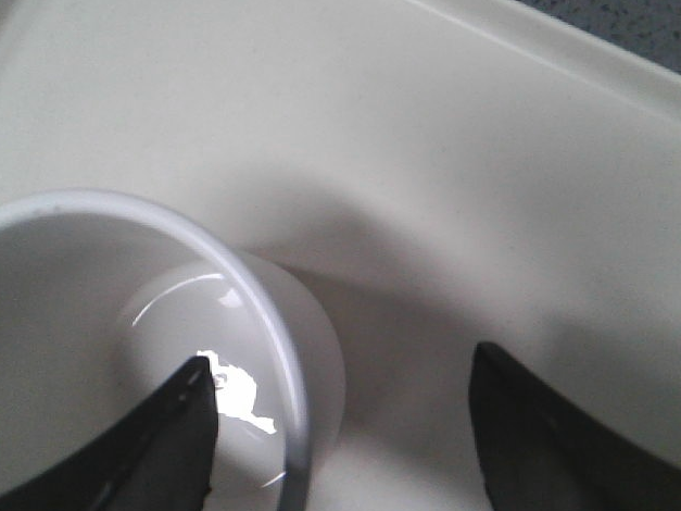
Depth of the mug located at (255,289) from the viewer? Round it.

4 inches

For the log: distance between point (566,487) and the mug located at (255,289)? Round it.

2 inches

Check whether the distance from the camera to point (97,346) exceeds 3.3 inches. (Y/N)

Y

Tell me how far into the scene point (348,197) sits, measured from the camera. Round it.

7 inches

The plate located at (428,127) — depth? Round it.

7 inches

Can you tell how far point (643,188) is from the camera? Round it.

7 inches

